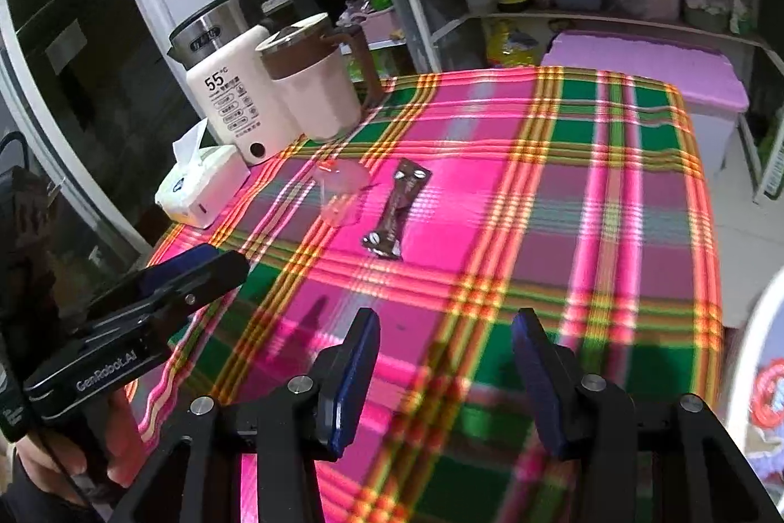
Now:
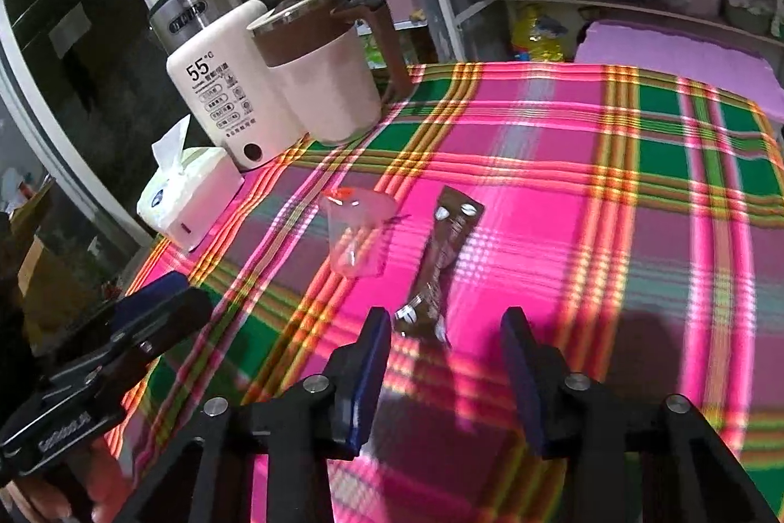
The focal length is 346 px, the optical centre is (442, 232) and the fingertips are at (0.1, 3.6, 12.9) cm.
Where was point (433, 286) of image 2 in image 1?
[391, 218]
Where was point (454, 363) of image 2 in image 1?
[406, 270]
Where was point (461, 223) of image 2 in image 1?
[413, 182]
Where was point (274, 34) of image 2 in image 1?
[278, 55]
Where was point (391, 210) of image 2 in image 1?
[366, 180]
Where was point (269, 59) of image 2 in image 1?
[273, 73]
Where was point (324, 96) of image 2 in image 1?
[317, 101]
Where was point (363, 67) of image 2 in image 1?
[347, 79]
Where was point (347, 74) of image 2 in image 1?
[335, 84]
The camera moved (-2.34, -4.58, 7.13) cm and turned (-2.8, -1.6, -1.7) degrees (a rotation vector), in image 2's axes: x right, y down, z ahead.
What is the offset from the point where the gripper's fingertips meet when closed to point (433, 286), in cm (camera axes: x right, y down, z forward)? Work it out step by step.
In image 1: (391, 218)
Lens distortion: small
With the camera's turn undone = (391, 218) rotated by (2.8, 1.6, 1.7) degrees = (401, 200)
Parallax in y = 200 - 286 = -86 px
Pixels from centre = 200 - 232 = -32 px
Depth = (focal length · move down - pixels from centre · move ahead) / parallax = (346 · (-4.58) - (-32) · 7.13) / (-86) = (-1584.68 - (-228.16)) / (-86) = -1356.52 / (-86) = 15.8 cm
Right of the camera = (x - centre x) · depth / focal length = (433 - 442) · 15.8 / 346 = -0.4 cm
Down from the camera = (y - centre y) · depth / focal length = (286 - 232) · 15.8 / 346 = 2.5 cm
From the fingertips = (right, down, depth) - fingertips = (-0.4, 2.5, 15.8) - (0.1, 3.6, 12.9) = (-0.5, -1.1, 2.9) cm
Between the fingers? no
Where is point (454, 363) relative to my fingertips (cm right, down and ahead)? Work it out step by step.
In image 1: (406, 270)
Lens distortion: small
With the camera's turn undone = (406, 270) rotated by (2.8, 1.6, 1.7) degrees = (415, 252)
Parallax in y = 252 - 363 = -111 px
Pixels from centre = 252 - 232 = 20 px
Depth = (focal length · move down - pixels from centre · move ahead) / parallax = (346 · (-4.58) - 20 · 7.13) / (-111) = (-1584.68 - 142.6) / (-111) = -1727.28 / (-111) = 15.6 cm
Right of the camera ≈ 0.6 cm
Down from the camera ≈ 6.2 cm
From the fingertips = (right, down, depth) - fingertips = (0.6, 6.2, 15.6) - (0.1, 3.6, 12.9) = (0.5, 2.6, 2.7) cm
Between the fingers? no
